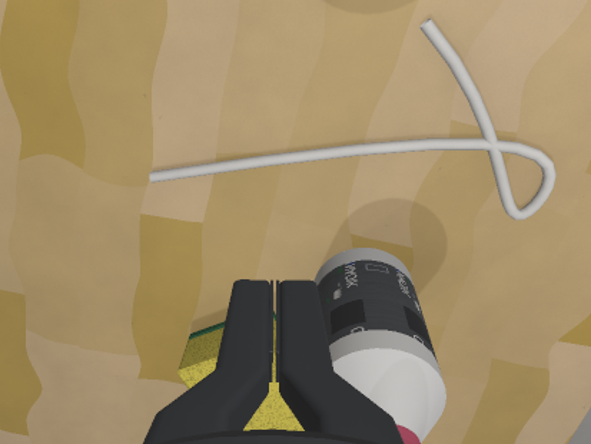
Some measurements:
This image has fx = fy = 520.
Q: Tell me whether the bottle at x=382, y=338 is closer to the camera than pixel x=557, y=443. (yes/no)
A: Yes
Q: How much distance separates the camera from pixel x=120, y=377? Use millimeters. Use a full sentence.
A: From the viewpoint of this photo, pixel x=120, y=377 is 375 mm away.
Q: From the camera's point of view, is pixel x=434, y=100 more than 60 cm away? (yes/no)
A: No
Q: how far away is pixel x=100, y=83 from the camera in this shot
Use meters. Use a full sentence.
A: Along the camera's viewing axis, pixel x=100, y=83 is 0.280 m out.
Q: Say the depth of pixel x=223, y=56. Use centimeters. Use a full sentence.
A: The distance between the lens and pixel x=223, y=56 is 27.2 cm.
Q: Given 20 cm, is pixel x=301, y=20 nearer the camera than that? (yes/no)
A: No
